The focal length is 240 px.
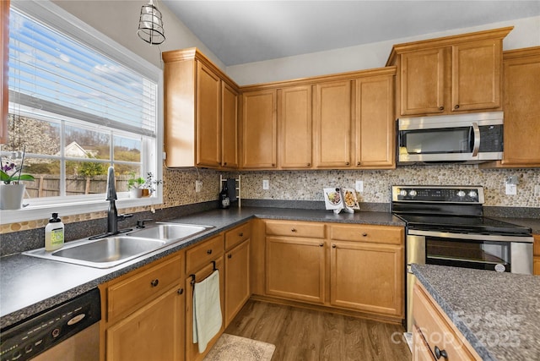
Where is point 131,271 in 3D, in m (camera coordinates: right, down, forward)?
(-0.62, 0.41, 1.06)

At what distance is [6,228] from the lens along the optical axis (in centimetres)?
114

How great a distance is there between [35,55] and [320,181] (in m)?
2.51

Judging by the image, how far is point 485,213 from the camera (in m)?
2.33

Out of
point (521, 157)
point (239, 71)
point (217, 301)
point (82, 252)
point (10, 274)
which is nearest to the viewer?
point (10, 274)

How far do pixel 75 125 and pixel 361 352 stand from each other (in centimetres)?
251

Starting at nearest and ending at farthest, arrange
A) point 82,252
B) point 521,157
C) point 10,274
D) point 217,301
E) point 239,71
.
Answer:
point 10,274 → point 82,252 → point 217,301 → point 521,157 → point 239,71

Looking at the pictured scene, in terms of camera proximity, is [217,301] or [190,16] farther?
[190,16]

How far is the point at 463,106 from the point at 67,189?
3.10m

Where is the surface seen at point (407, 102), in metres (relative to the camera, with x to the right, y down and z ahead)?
(1.28, -0.72, 2.21)

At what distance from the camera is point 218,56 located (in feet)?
9.93

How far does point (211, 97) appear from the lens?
2.26m

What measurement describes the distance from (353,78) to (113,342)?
270cm

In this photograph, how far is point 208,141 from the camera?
2229mm

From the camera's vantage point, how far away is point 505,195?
7.54ft

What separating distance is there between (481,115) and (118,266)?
9.29 feet

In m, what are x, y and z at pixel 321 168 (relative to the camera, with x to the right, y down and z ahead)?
(0.56, -0.13, 2.56)

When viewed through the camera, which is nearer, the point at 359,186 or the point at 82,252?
the point at 82,252

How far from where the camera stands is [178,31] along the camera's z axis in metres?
2.31

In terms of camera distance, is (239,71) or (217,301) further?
(239,71)

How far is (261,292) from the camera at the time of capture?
7.92 ft

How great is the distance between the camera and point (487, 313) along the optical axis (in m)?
0.60

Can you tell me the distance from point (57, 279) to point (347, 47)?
3.20 m
